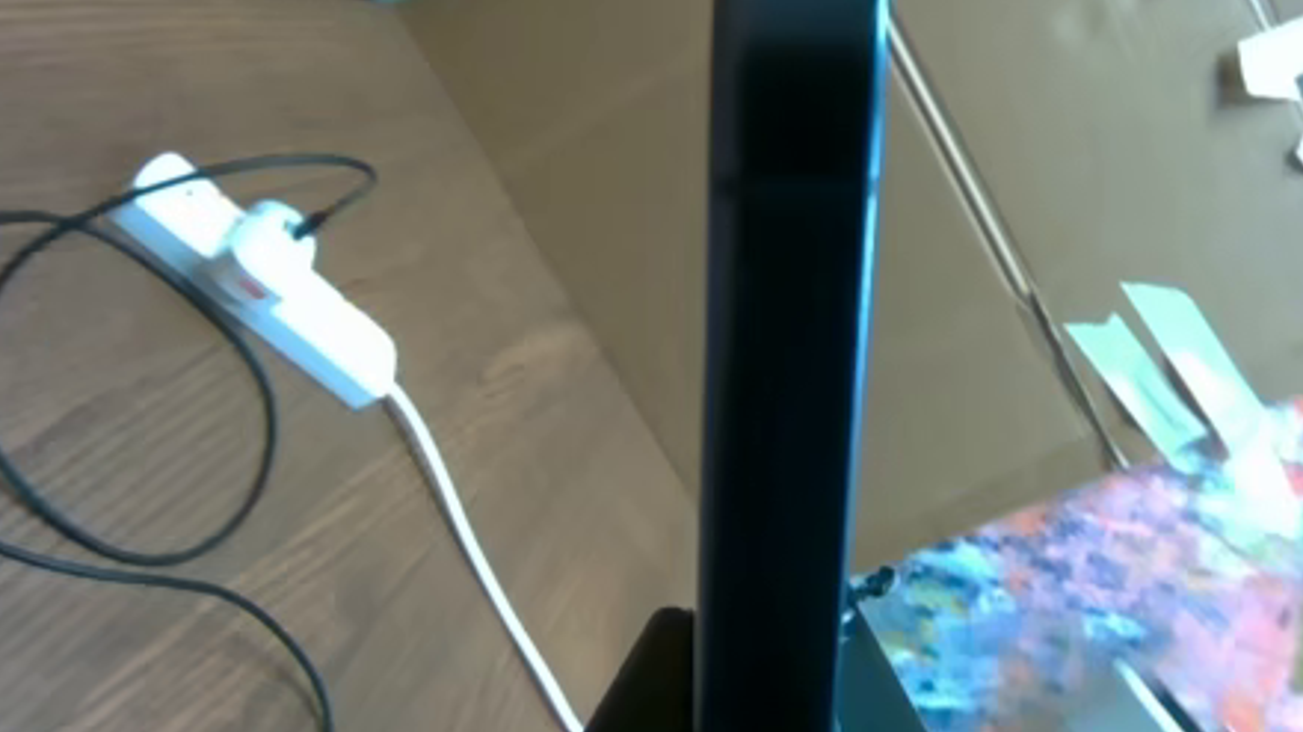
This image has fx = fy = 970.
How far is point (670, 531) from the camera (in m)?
1.020
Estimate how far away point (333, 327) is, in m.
0.647
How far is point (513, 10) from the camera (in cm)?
100.6
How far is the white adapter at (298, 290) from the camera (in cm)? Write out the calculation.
True size ~ 18.4 cm
Endpoints: (166, 191), (395, 364)
Size in pixels = sqrt((395 - 166)**2 + (364 - 191)**2) = 287 px
Depth = focal length * true size / size in pixels = 970 * 18.4 / 287 = 62.2 cm
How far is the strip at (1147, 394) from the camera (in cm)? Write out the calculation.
True size ~ 17.4 cm
Endpoints: (1092, 323), (1190, 450)
Size in pixels = sqrt((1190 - 1092)**2 + (450 - 323)**2) = 160 px
Depth = focal length * true size / size in pixels = 970 * 17.4 / 160 = 105.5 cm
